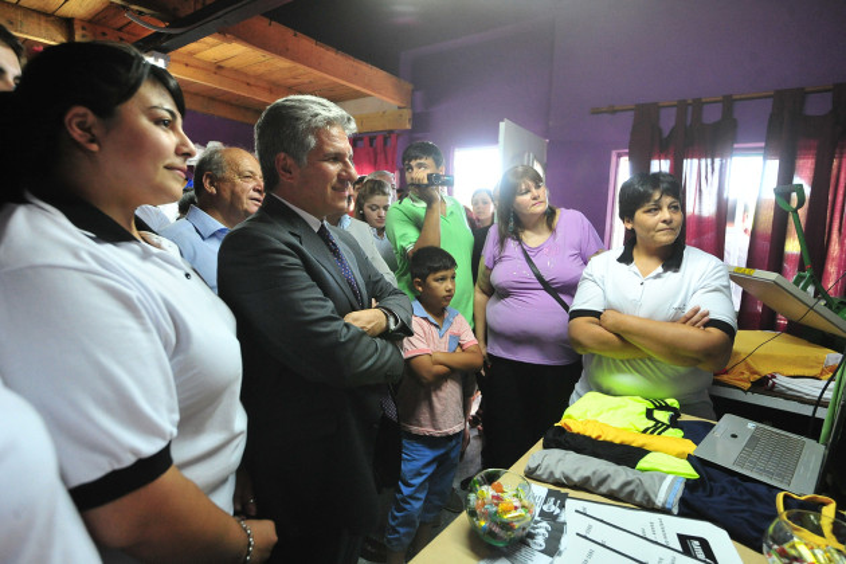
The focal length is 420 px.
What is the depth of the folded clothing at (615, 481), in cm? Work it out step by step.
Opposite edges: (527, 461), (681, 496)
Actual size ≈ 37.8 cm
Apparent size = √((681 - 527)² + (496 - 461)²) = 158 px
Distance = focal length · actual size / apparent size = 420 · 37.8 / 158 = 100.5 cm
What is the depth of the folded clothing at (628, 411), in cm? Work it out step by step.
Opposite edges: (561, 420), (683, 432)
Actual size ≈ 38.1 cm
Apparent size = √((683 - 561)² + (432 - 420)²) = 123 px
Distance = focal length · actual size / apparent size = 420 · 38.1 / 123 = 130.1 cm
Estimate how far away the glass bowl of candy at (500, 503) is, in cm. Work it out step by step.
Opposite edges: (500, 469), (500, 547)
Actual size ≈ 15.9 cm
Apparent size = 547 - 469 = 78 px
Distance = focal length · actual size / apparent size = 420 · 15.9 / 78 = 85.6 cm
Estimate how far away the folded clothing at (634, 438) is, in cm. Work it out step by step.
Opposite edges: (559, 421), (694, 451)
Actual size ≈ 38.2 cm
Apparent size = √((694 - 559)² + (451 - 421)²) = 138 px
Distance = focal length · actual size / apparent size = 420 · 38.2 / 138 = 116.3 cm
